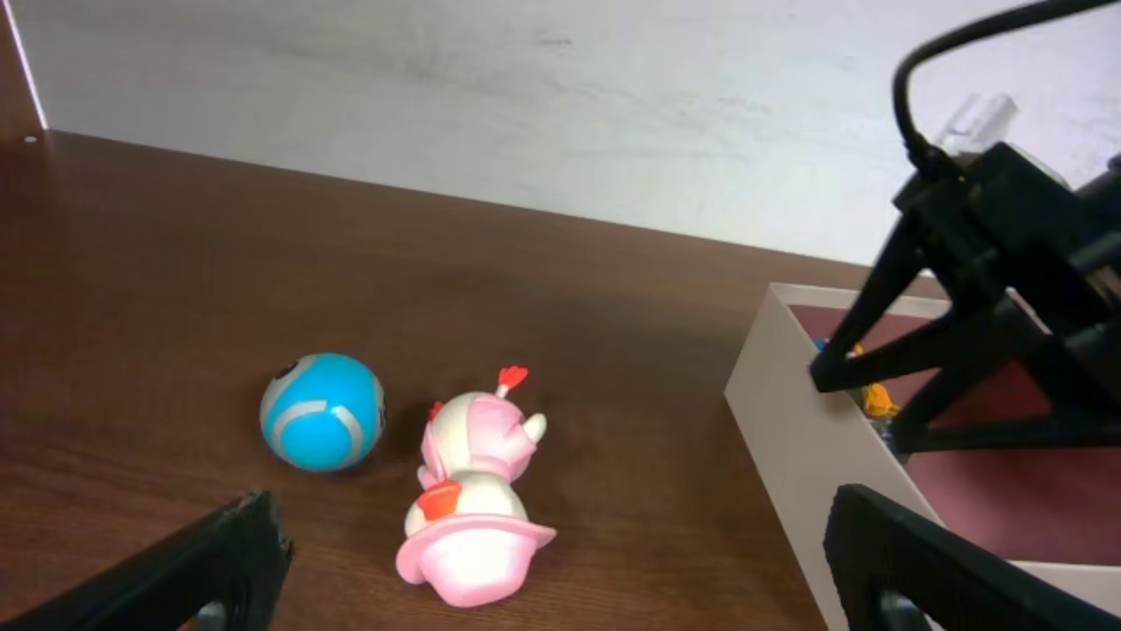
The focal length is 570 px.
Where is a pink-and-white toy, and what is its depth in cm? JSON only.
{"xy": [473, 542], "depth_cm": 22.7}
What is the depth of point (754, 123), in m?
0.57
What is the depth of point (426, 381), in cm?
36.8
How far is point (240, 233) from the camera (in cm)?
48.4
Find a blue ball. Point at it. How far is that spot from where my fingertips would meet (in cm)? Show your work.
Where the fingertips would meet: pixel (557, 518), depth ≈ 9.5 cm
Blue ball: pixel (324, 395), depth ≈ 26.6 cm
Ahead = object depth - fingertip depth = 26.6 - 9.5 = 17.1 cm
Right of the fingertips ≈ -11.0 cm
Down from the fingertips ≈ 0.3 cm
Distance = sqrt(ahead^2 + right^2 + down^2) = sqrt(17.1^2 + (-11.0)^2 + 0.3^2) = 20.3 cm
